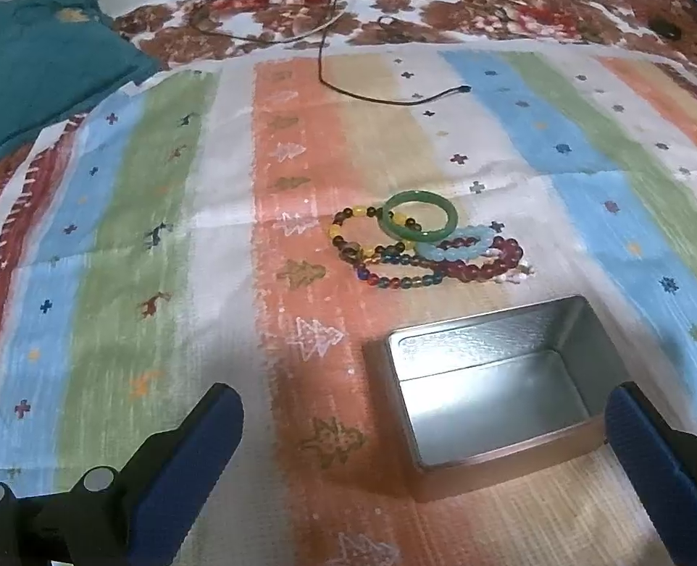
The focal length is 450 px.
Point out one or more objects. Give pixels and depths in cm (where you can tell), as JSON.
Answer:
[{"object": "light blue bead bracelet", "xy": [458, 244]}, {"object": "green bangle", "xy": [421, 215]}, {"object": "teal cushion", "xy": [28, 66]}, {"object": "empty metal tin", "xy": [494, 393], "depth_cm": 29.8}, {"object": "black cable", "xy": [405, 103]}, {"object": "striped cloth", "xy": [128, 250], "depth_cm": 41.2}]

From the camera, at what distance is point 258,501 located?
25.4 cm

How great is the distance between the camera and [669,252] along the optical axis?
1.234 ft

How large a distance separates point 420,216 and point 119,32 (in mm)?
852

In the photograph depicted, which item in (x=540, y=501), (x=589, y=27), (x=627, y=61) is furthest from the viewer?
(x=589, y=27)

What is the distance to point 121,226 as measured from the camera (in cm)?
43.5

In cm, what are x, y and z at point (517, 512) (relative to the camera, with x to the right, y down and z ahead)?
(10.0, 14.7, 23.9)

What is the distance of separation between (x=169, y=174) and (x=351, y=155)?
0.718 feet

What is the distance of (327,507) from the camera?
0.826 ft

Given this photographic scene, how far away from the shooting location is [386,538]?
0.238 metres

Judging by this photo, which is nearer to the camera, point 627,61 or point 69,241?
point 69,241

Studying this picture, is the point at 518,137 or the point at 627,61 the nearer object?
the point at 518,137

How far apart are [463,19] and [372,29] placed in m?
0.202

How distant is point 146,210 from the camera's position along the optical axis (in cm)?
44.7

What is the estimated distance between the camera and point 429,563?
224mm

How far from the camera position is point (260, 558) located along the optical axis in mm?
229

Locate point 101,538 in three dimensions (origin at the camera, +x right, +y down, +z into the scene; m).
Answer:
(-0.045, 0.044, 0.059)

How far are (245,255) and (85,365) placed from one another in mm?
178
